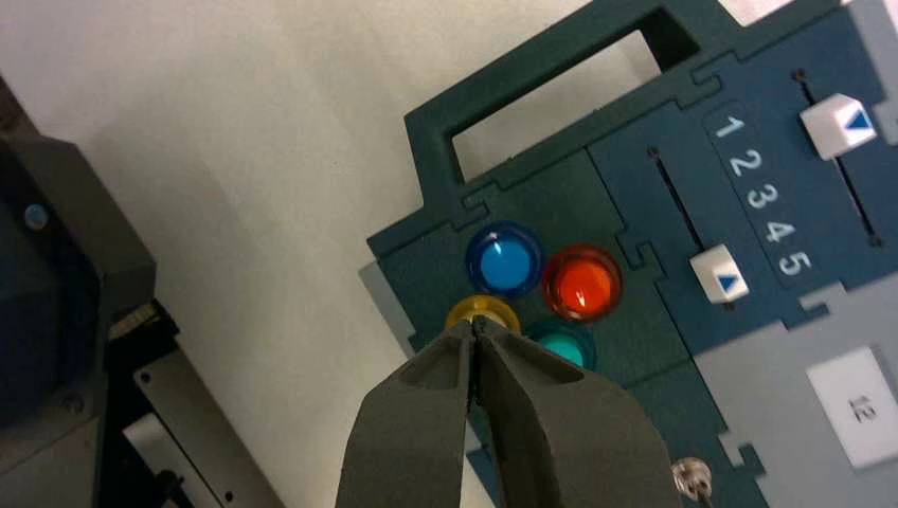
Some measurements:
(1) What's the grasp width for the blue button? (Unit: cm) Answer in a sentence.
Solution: The width across the blue button works out to 3.2 centimeters.
